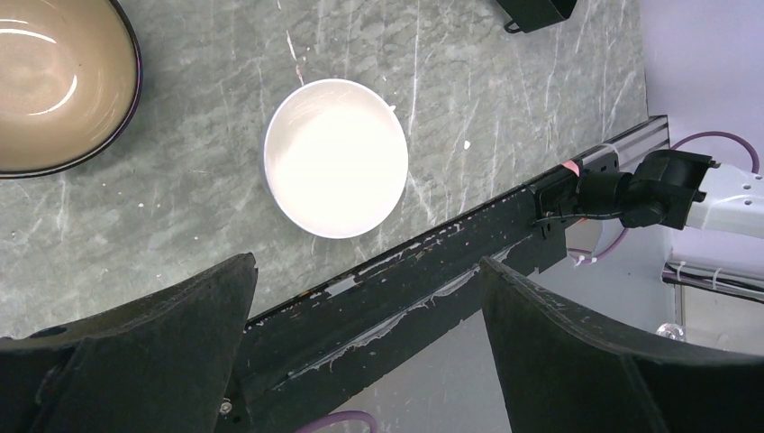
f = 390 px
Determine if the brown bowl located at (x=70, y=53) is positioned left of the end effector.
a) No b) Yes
b)
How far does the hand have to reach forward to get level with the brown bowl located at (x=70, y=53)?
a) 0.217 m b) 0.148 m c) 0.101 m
b)
